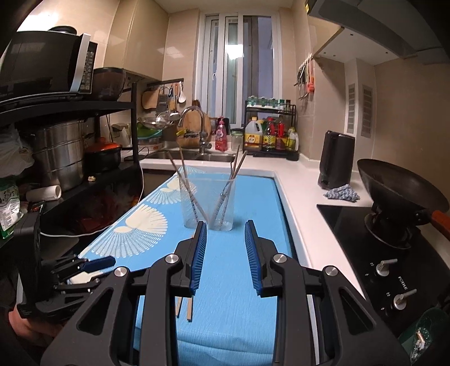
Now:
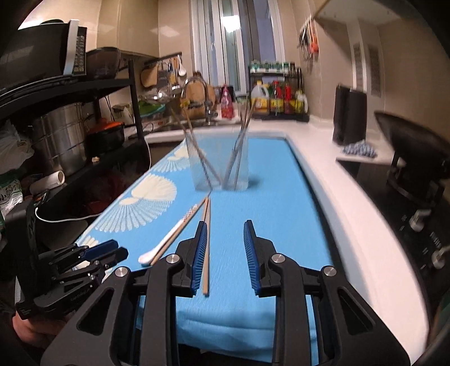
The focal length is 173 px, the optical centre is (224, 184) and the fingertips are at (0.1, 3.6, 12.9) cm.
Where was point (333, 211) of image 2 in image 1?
[305, 258]
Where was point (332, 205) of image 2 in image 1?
[304, 253]
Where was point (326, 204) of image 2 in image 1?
[299, 251]
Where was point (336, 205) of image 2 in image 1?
[307, 253]
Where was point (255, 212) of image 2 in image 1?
[237, 252]
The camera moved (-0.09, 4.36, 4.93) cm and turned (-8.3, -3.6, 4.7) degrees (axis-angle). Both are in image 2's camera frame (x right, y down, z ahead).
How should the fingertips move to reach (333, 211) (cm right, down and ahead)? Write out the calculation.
Same point in image 1: (305, 258)
Lens distortion: too large to triangulate
Estimated depth ≈ 26.1 cm
Right of the camera ≈ 19.4 cm
Down from the camera ≈ 4.9 cm
Offset = (right, down, depth) − fingertips = (19.4, 4.9, 26.1) − (0.1, 3.6, 12.9) = (19.3, 1.3, 13.2) cm
Would the fingertips close on that exact spot? no
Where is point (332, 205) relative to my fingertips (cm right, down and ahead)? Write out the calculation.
Same point in image 1: (304, 253)
Lens distortion: too large to triangulate
Estimated depth ≈ 27.2 cm
Right of the camera ≈ 19.7 cm
Down from the camera ≈ 3.9 cm
Offset = (right, down, depth) − fingertips = (19.7, 3.9, 27.2) − (0.1, 3.6, 12.9) = (19.6, 0.3, 14.3) cm
Would the fingertips close on that exact spot? no
